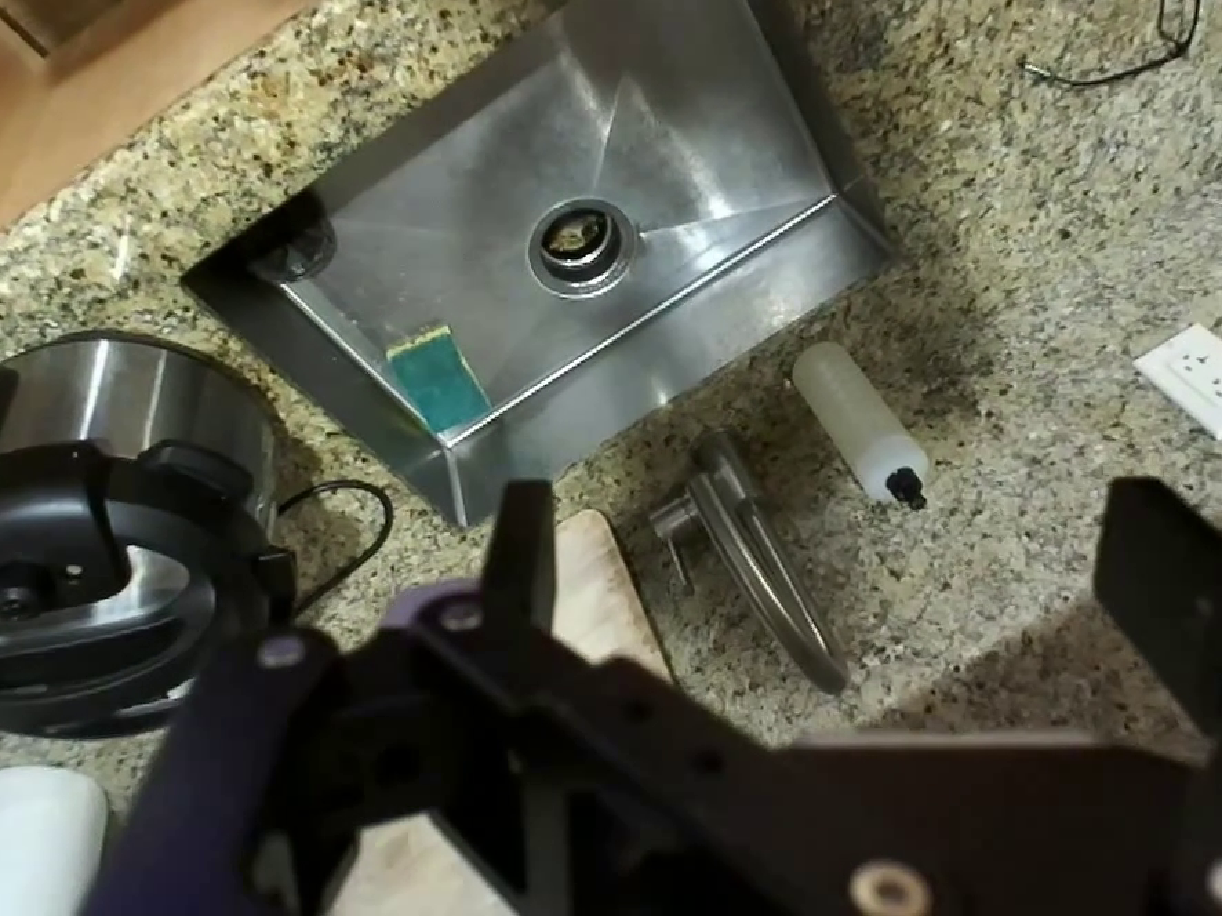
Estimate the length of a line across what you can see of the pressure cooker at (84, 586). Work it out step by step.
Actual span ≈ 28.0 cm
Endpoints: (66, 735), (117, 334)
Apparent span = √((117 - 66)² + (735 - 334)²) = 404 px
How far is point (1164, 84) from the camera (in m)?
0.93
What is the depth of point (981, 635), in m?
0.82
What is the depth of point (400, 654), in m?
0.11
